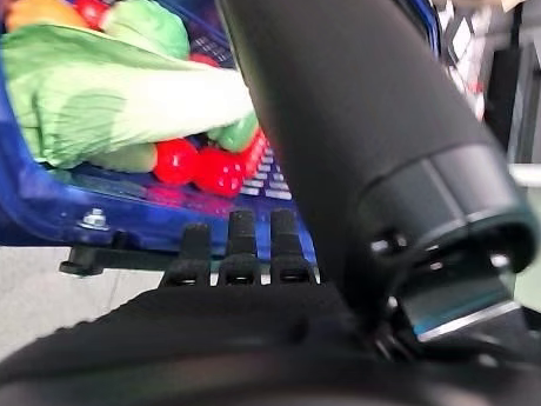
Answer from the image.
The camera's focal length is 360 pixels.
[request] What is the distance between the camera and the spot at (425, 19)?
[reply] 394 mm.
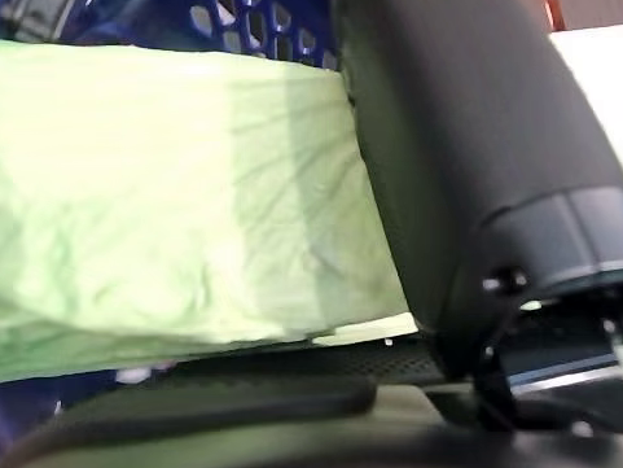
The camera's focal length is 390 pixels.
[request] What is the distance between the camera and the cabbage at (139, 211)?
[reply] 94 mm.
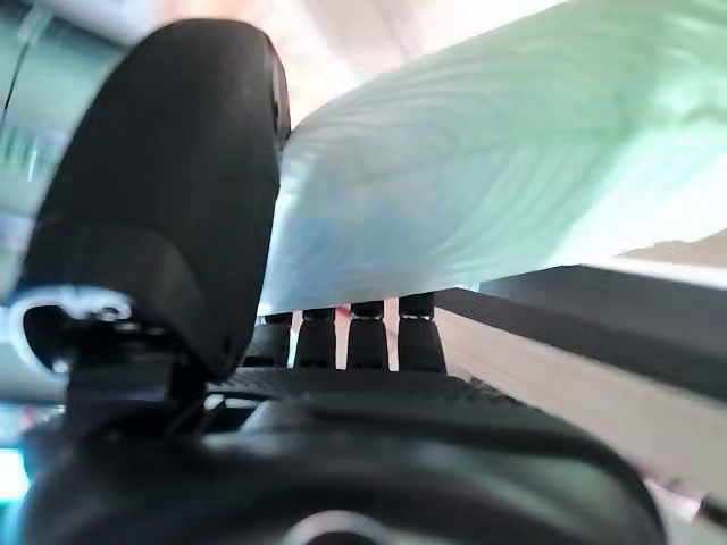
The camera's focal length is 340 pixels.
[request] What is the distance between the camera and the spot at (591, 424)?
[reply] 196 mm.
